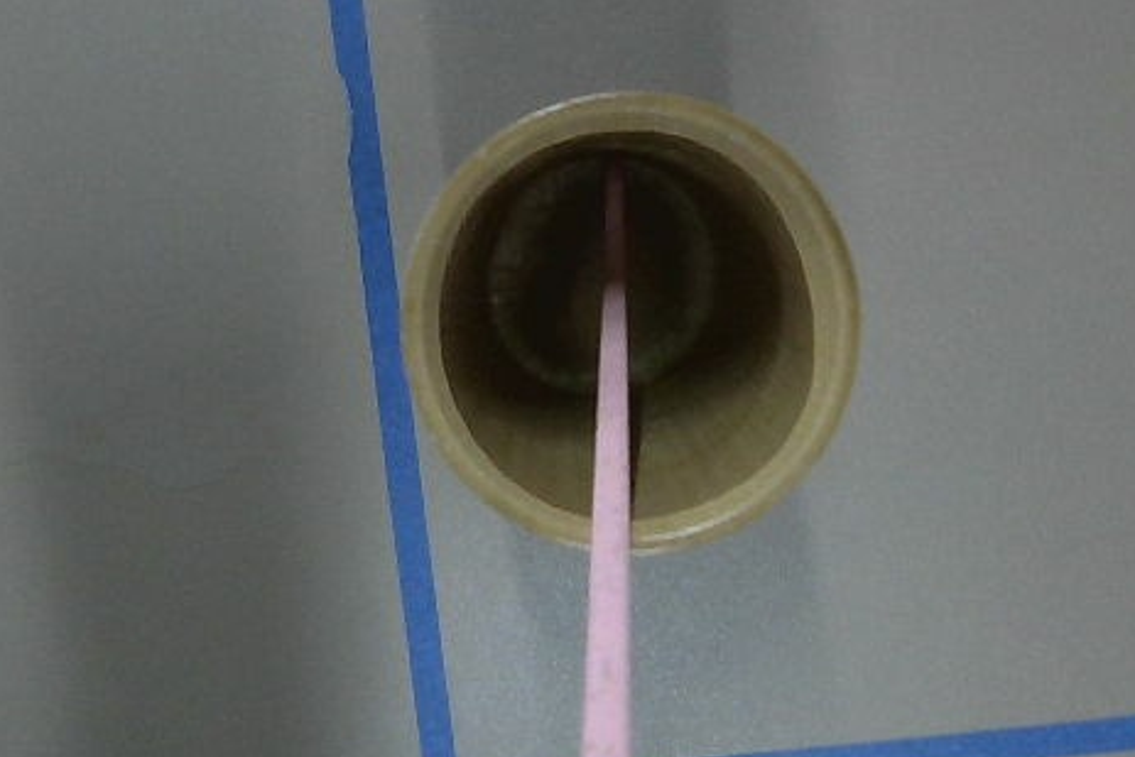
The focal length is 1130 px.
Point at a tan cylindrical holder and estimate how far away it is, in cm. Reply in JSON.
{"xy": [506, 278], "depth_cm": 31.6}
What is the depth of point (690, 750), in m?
0.33
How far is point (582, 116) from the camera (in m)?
0.20
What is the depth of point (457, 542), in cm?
33.3
